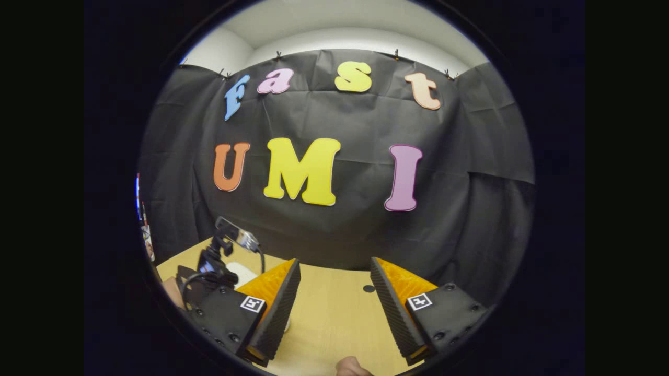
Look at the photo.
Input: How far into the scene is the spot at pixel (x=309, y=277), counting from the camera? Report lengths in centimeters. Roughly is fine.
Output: Roughly 72cm.
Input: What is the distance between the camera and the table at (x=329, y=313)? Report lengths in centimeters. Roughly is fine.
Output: That's 49cm.
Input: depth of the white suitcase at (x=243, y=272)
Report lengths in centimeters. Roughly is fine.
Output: Approximately 64cm.
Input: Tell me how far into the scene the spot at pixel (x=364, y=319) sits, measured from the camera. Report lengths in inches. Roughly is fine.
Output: Estimated at 19in.
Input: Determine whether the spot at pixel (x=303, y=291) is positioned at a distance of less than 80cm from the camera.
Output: yes
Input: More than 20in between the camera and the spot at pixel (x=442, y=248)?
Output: yes
